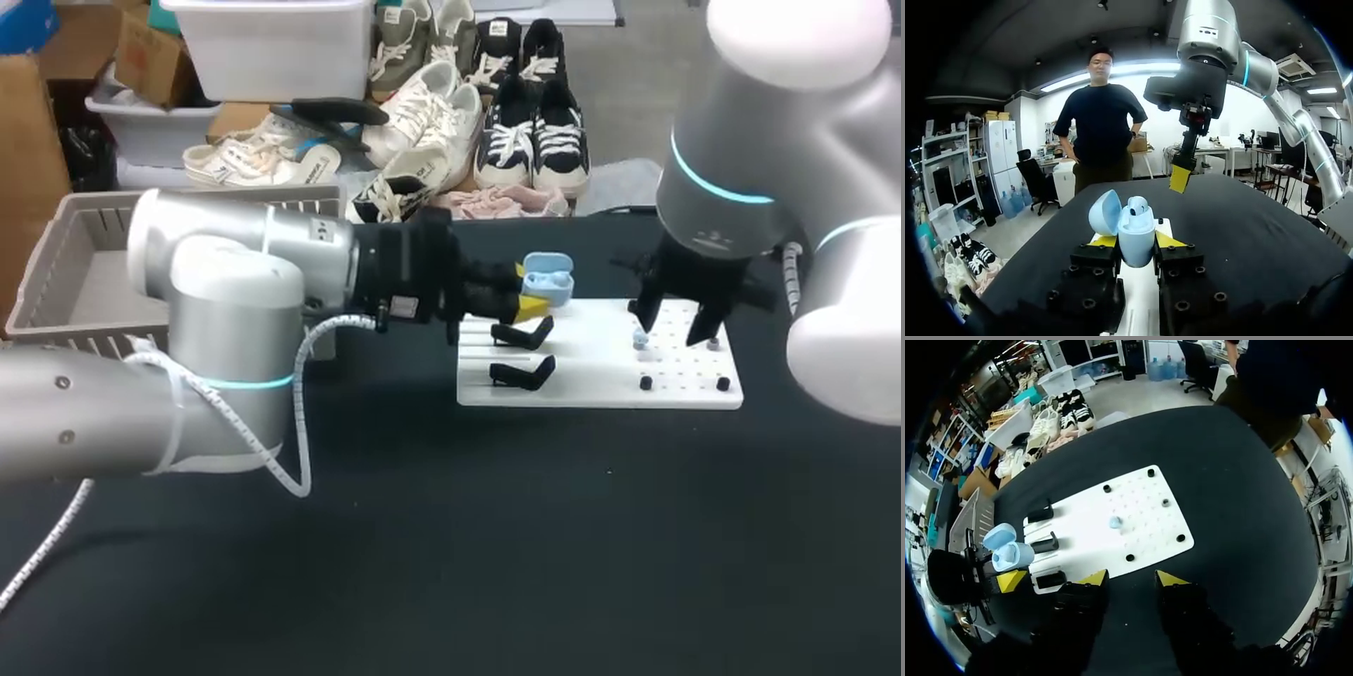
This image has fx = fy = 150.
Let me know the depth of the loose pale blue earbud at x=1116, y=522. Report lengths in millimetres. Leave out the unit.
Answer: 200
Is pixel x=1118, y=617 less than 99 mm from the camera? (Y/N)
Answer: N
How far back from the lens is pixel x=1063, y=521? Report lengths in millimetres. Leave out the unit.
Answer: 245
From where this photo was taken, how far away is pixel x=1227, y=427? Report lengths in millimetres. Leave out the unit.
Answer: 293
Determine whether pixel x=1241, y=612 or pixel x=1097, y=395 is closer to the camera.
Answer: pixel x=1241, y=612
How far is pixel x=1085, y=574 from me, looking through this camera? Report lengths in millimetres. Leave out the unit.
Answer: 213
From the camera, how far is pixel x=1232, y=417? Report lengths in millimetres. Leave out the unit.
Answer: 307
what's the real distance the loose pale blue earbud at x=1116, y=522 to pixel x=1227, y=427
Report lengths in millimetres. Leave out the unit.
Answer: 395
